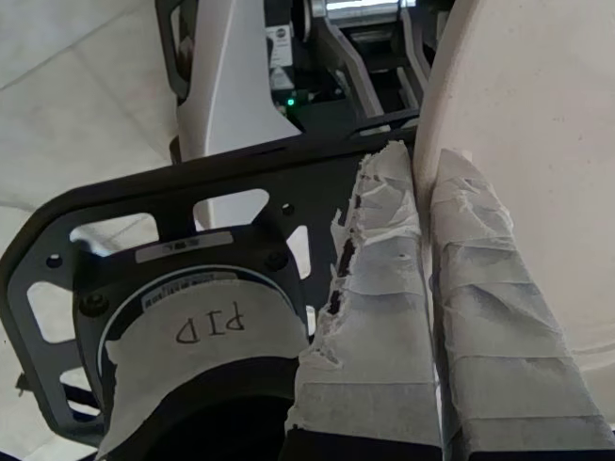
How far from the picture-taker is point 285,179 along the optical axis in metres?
0.278

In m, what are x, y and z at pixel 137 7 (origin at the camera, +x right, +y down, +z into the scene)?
(-0.270, -0.359, 0.998)

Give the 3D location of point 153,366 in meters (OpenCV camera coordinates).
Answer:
(-0.053, 0.047, 0.222)

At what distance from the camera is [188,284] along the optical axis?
0.255 metres

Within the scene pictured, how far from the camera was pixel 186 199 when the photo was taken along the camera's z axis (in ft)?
0.886

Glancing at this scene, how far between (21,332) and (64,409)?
0.050 m

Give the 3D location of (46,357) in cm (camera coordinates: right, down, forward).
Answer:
(-11.6, 5.7, 28.9)

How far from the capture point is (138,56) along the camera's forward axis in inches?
41.01

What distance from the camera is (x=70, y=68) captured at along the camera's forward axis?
1007 millimetres

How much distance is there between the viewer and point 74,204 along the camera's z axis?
0.259m

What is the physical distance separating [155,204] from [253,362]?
3.44 inches

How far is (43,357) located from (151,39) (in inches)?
33.09

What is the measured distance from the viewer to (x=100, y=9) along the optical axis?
978 millimetres

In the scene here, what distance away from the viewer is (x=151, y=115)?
43.40 inches

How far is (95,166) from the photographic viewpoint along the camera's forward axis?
1.113 metres
